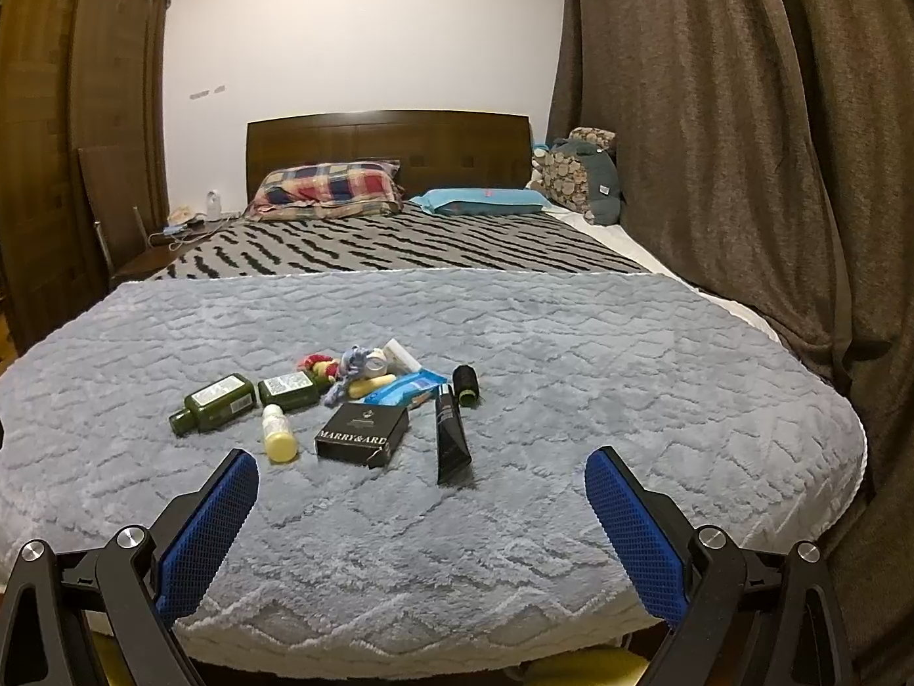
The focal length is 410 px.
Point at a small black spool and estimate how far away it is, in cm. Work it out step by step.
Location: (466, 384)
Edges: (461, 364), (469, 406)
Apparent span = √((469 − 461)² + (406 − 364)²) = 43 px
True span ≈ 4.9 cm
Depth = focal length × true span ÷ apparent span = 410 × 4.9 ÷ 43 = 46.7 cm
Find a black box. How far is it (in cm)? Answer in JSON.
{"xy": [363, 434], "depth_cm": 36.1}
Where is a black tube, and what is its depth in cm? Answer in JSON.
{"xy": [452, 435], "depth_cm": 35.2}
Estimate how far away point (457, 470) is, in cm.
33.3
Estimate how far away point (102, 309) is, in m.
0.721
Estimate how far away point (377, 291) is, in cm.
76.7
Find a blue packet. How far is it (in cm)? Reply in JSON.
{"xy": [406, 388], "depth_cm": 43.4}
